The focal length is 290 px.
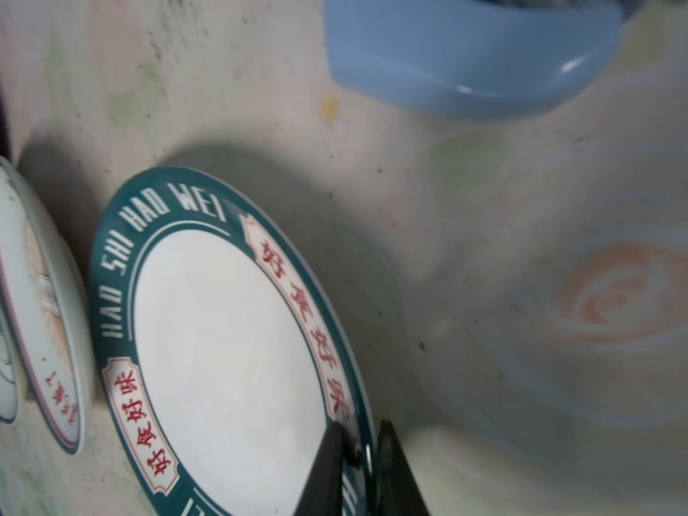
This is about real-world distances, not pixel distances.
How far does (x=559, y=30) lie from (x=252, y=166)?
9.8cm

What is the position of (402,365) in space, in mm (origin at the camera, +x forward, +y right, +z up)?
(98, 20, -35)

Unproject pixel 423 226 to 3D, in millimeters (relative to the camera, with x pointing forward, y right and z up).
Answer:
(87, 24, 9)

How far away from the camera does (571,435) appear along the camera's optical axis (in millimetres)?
76

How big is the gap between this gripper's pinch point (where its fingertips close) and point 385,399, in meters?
0.017

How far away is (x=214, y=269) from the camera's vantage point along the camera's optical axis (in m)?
0.126

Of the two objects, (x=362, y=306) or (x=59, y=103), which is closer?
(x=362, y=306)

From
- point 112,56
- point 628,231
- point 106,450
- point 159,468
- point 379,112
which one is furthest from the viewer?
point 106,450

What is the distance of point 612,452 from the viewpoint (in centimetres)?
7.2

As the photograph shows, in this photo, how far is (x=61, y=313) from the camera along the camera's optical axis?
15.4cm

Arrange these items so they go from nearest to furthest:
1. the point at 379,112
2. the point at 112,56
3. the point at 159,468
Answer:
the point at 379,112 → the point at 112,56 → the point at 159,468

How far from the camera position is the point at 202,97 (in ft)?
0.409

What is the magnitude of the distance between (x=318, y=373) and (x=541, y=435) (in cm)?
7.2

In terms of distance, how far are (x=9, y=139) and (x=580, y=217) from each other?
1.113ft

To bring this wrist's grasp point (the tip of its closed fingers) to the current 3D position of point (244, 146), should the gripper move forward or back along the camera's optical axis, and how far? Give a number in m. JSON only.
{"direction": "forward", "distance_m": 0.025}

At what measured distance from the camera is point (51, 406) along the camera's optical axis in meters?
0.226

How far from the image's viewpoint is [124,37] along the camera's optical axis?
0.143m

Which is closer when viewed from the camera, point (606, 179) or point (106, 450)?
point (606, 179)

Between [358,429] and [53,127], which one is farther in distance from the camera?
[53,127]

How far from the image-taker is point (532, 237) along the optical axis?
7.4 centimetres

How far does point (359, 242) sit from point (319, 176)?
26 mm

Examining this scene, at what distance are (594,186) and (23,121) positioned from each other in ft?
1.024

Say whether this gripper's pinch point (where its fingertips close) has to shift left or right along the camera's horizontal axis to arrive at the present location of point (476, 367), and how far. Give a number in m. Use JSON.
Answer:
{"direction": "right", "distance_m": 0.037}

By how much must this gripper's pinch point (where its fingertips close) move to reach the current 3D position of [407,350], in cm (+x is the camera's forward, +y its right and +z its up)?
(0.4, 1.9, 2.5)

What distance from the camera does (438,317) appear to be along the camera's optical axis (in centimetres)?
8.9

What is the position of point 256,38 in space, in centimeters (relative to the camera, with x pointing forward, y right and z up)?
(10.7, -3.0, 7.2)

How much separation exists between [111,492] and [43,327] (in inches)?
5.64
